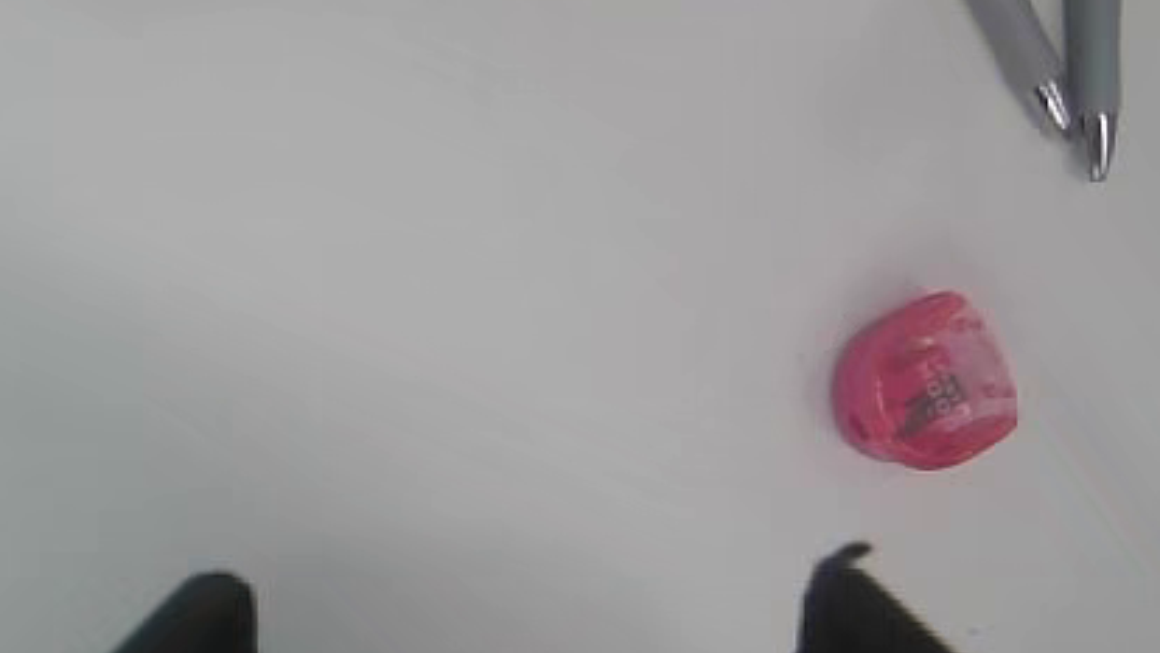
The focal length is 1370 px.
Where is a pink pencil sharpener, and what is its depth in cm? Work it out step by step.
Position in the image: (923, 382)
Endpoints: (841, 431), (999, 352)
Span in the image = sqrt((999 - 841)^2 + (431 - 352)^2) = 177 px
True span: about 4.1 cm
Distance from the camera = focal length * true span / span in the image = 1370 * 4.1 / 177 = 31.7 cm
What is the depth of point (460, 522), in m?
0.32
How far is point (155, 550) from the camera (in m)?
0.30
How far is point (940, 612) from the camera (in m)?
0.35
